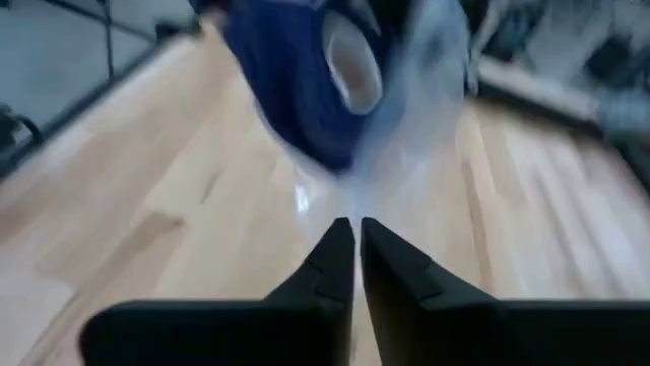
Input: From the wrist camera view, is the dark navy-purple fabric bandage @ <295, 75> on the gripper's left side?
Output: yes
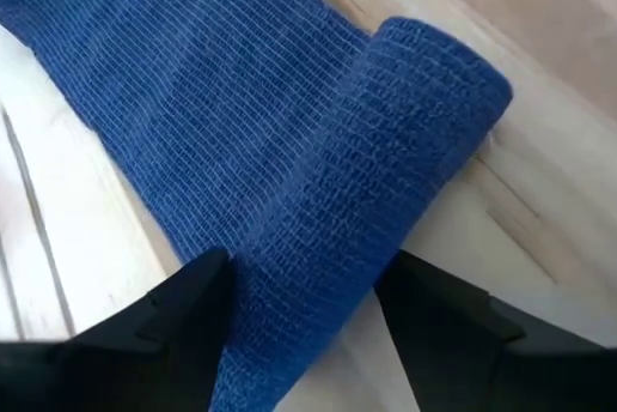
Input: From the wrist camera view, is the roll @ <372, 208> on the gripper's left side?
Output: no
